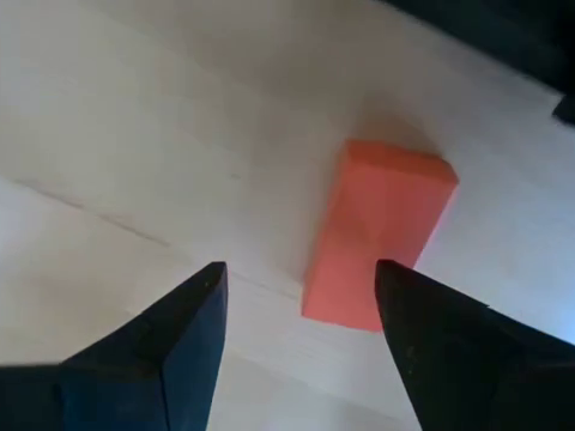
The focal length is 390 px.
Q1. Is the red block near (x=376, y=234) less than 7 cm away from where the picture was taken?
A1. no

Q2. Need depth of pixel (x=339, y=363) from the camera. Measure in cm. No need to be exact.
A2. 16 cm

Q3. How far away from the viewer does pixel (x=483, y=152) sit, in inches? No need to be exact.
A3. 4 in

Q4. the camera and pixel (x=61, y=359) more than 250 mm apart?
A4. no

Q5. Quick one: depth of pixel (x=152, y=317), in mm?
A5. 71 mm

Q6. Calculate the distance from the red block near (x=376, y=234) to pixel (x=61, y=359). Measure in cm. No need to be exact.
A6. 18 cm

